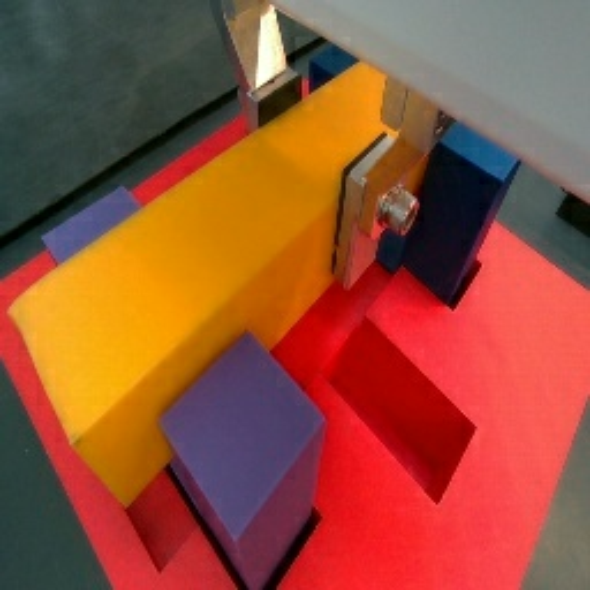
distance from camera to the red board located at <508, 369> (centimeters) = 16.8
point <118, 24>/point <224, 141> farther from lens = point <118, 24>
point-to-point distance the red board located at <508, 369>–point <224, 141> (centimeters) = 18.8
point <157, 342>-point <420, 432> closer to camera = point <157, 342>
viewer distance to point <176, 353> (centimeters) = 8.5
